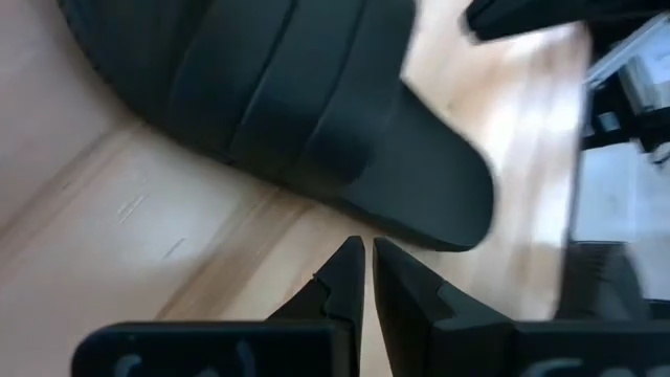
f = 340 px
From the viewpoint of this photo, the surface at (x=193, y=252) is 139 mm away.
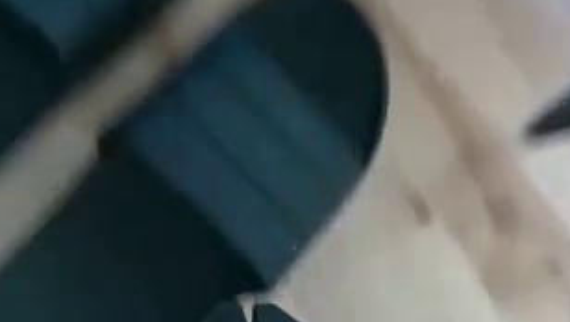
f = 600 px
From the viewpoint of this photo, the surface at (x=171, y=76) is 266 mm away.
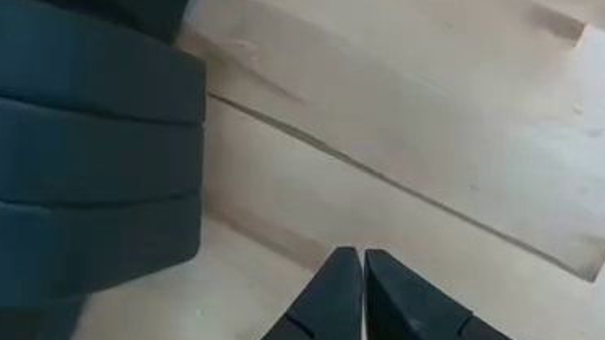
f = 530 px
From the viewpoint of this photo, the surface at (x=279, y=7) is 214 mm away.
